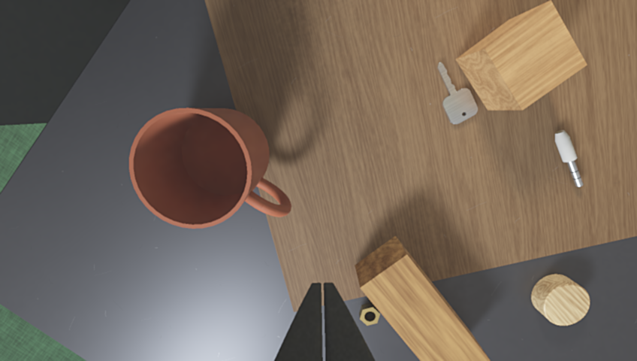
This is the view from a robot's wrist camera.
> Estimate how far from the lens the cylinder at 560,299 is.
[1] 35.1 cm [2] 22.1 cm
1
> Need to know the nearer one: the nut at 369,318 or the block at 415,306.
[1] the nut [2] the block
2
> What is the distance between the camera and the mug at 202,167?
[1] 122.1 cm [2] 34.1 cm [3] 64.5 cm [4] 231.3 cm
2
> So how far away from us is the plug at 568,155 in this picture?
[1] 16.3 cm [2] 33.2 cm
2
